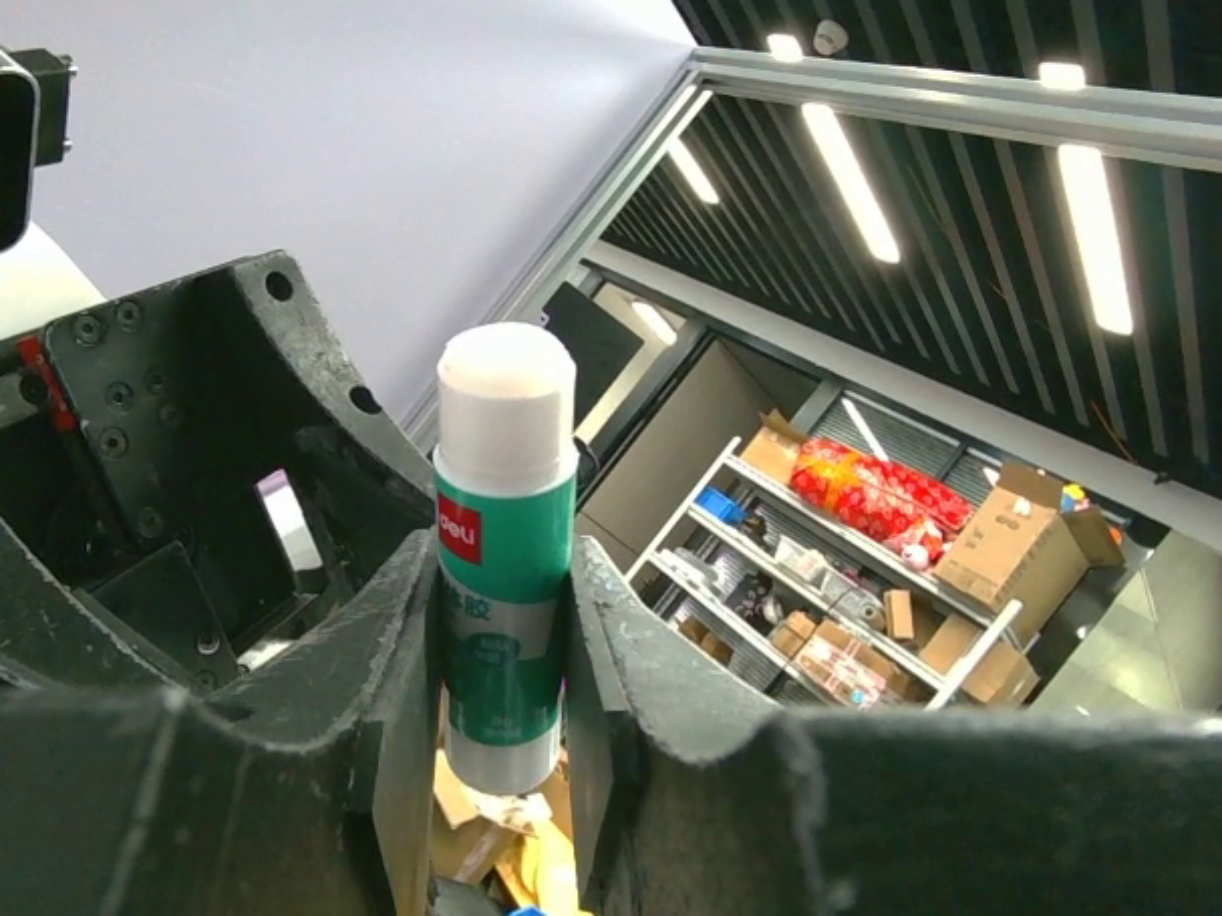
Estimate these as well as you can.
**Question:** To pick up the glue stick, how wide is it across?
**Answer:** About 1.8 cm

